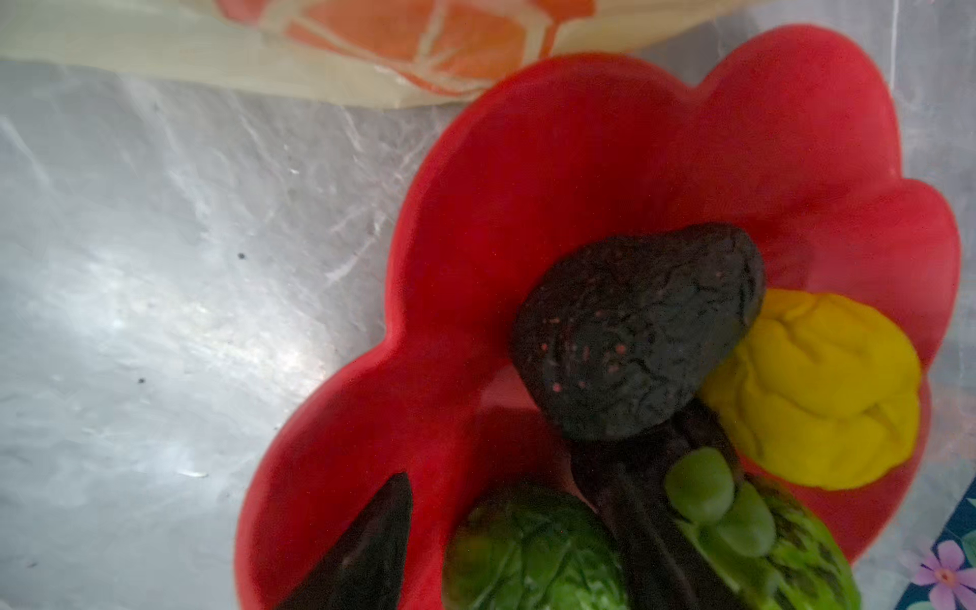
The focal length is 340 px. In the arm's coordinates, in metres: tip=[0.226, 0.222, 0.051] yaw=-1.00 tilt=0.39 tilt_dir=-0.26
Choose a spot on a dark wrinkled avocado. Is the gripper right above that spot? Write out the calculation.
Dark wrinkled avocado: pixel (638, 312)
Where the gripper would land: (475, 413)
Error right in the image: about 0.034 m
Error up in the image: about 0.046 m
Image right, in the arm's axes = (cos(yaw), sin(yaw)) = (cos(-1.00), sin(-1.00)) = (0.540, -0.841)
Image up, in the arm's axes = (-sin(yaw), cos(yaw)) = (0.841, 0.540)
Move = error right * image right + error up * image up = 0.034 * (0.540, -0.841) + 0.046 * (0.841, 0.540) = (0.057, -0.004) m
New position = tip + move = (0.226, 0.222) + (0.057, -0.004) = (0.283, 0.218) m
Distance to move = sqrt(0.057^2 + (-0.004)^2) = 0.057 m
Lined up (within 0.02 m)? 0.057 >= 0.02, so no
